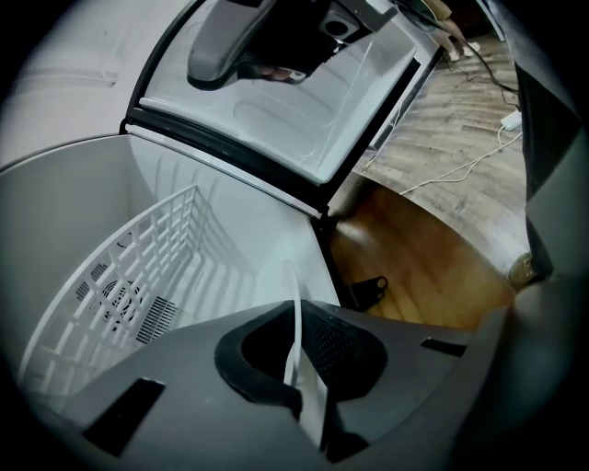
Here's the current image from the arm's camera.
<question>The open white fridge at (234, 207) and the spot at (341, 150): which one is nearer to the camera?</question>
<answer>the spot at (341, 150)</answer>
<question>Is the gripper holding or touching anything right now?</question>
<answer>It doesn't appear to be clearly holding any object.</answer>
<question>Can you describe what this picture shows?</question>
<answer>A fisheye view from a gripper shows an open white appliance like a small fridge, with a white grid rack inside, beside a wood-look floor with a white cable on it.</answer>
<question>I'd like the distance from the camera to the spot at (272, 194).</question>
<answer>25.6 cm</answer>
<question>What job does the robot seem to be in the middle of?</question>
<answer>Opening or closing an appliance's lid or door</answer>
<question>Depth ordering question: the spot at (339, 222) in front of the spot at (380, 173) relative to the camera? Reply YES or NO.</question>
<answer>YES</answer>
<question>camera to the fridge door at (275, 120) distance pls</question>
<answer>19.0 cm</answer>
